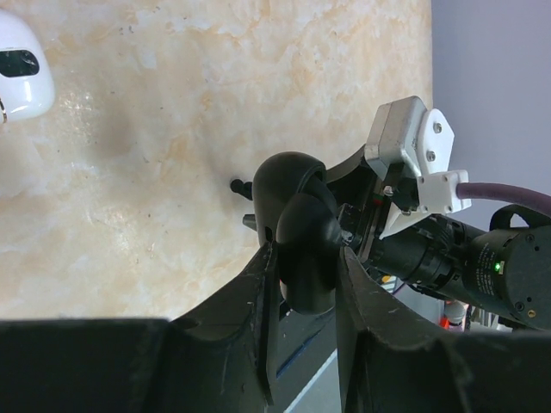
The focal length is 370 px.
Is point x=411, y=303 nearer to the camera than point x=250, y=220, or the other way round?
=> point x=250, y=220
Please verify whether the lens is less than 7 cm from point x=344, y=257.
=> no
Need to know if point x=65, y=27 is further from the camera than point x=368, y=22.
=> no
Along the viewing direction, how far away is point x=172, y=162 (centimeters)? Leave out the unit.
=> 29.5
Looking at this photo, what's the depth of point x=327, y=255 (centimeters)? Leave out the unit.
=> 12.6
